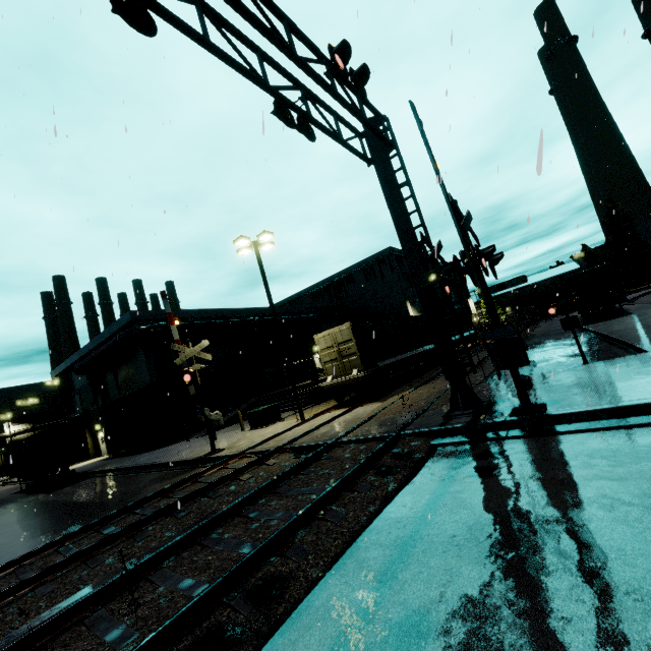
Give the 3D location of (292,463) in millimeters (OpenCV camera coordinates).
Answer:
(-985, 4105, 9695)

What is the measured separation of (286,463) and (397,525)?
583 cm

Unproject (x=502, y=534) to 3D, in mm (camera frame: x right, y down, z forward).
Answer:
(2075, 2443, 3805)

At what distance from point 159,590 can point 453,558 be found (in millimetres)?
4068

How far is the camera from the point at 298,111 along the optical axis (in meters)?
7.21

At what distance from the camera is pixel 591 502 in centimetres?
391

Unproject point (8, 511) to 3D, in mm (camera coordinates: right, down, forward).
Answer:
(-16351, 9579, 16797)

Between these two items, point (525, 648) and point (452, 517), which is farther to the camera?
point (452, 517)

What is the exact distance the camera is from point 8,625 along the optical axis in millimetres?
4980

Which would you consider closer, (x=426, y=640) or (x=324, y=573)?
(x=426, y=640)

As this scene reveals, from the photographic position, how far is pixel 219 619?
3590 mm

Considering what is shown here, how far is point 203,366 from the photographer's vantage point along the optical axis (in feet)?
49.9

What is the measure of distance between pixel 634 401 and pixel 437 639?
583 cm

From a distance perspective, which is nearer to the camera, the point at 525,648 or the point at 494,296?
the point at 525,648

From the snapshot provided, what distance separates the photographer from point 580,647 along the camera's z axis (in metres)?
2.34

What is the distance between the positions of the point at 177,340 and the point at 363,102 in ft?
38.1

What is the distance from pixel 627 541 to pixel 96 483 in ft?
71.7

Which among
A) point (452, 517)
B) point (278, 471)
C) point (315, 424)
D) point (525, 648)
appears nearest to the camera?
point (525, 648)

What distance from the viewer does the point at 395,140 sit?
988cm

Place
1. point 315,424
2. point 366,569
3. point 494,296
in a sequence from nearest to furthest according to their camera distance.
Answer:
point 366,569 → point 315,424 → point 494,296

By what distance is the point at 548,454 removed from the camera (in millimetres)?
5504

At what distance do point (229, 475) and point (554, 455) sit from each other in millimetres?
7842

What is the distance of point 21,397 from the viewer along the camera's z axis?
59.6 m
